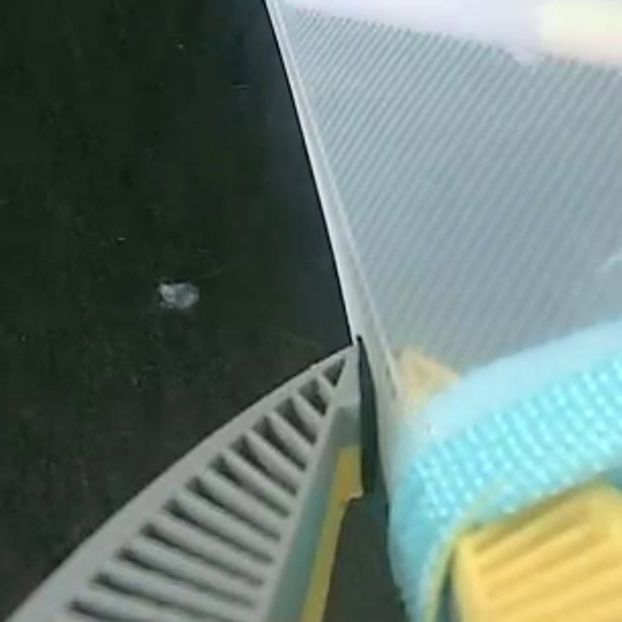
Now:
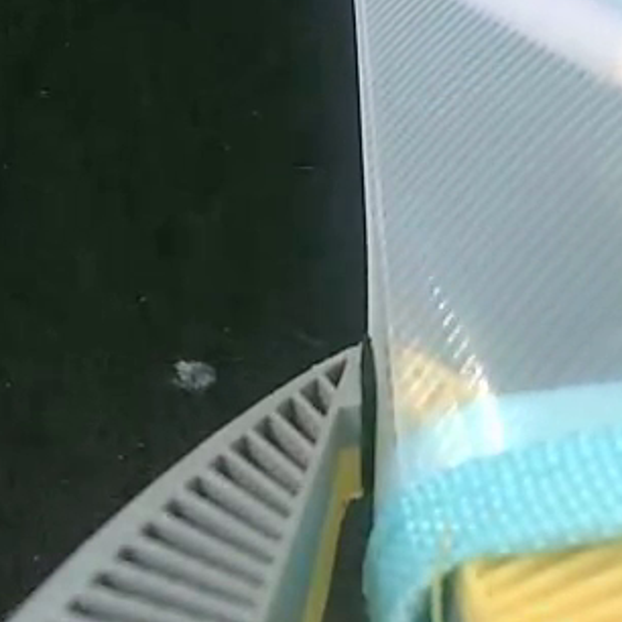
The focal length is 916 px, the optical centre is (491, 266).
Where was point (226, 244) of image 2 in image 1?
[182, 171]
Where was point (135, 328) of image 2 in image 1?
[119, 263]
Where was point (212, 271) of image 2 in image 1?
[175, 198]
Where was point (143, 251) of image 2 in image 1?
[109, 193]
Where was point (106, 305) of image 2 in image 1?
[89, 249]
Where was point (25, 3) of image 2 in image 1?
out of view
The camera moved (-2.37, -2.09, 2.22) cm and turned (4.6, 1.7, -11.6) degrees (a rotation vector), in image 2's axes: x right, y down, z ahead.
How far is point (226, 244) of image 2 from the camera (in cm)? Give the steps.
Same point in image 1: (182, 171)
Lens distortion: small
Without the rotation = (182, 171) rotated by (-4.6, -1.7, 11.6) degrees = (172, 181)
Shift in y = 181 - 244 = -63 px
Pixels from centre = 181 - 266 = -85 px
Depth = (focal length * move down - pixels from centre * move ahead) / shift = (916 * (-2.09) - (-85) * 2.22) / (-63) = (-1914.44 - (-188.7)) / (-63) = -1725.74 / (-63) = 27.4 cm
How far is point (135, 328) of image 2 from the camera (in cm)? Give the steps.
Same point in image 1: (119, 263)
Lens distortion: small
Without the rotation = (119, 263) rotated by (-4.6, -1.7, 11.6) degrees = (88, 258)
Shift in y = 258 - 328 = -70 px
Pixels from centre = 258 - 266 = -8 px
Depth = (focal length * move down - pixels from centre * move ahead) / shift = (916 * (-2.09) - (-8) * 2.22) / (-70) = (-1914.44 - (-17.76)) / (-70) = -1896.68 / (-70) = 27.1 cm
